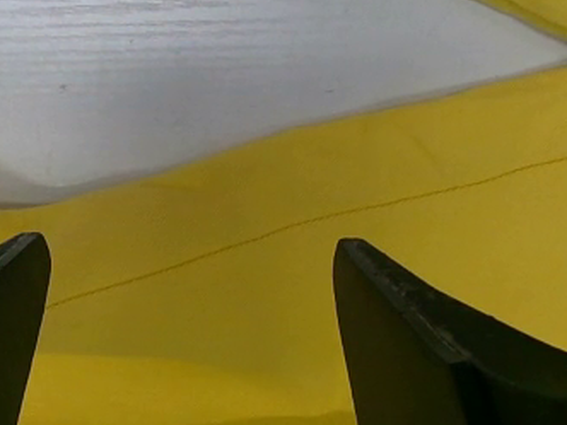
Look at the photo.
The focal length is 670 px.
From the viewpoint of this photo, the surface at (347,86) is 26.3 cm away.
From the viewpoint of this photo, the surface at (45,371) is 25.5 cm away.
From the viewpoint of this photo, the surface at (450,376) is 8.1 cm away.
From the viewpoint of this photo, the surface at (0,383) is 11.8 cm away.
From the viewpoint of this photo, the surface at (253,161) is 26.2 cm away.
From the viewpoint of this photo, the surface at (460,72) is 27.0 cm away.
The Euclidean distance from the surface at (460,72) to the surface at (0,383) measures 21.2 cm.
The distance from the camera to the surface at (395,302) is 10.6 cm.
